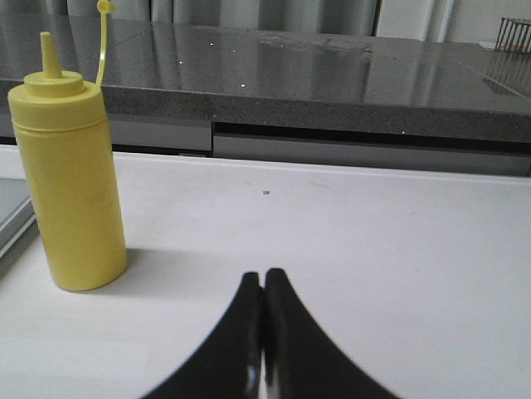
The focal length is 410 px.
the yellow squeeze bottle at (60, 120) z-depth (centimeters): 27.5
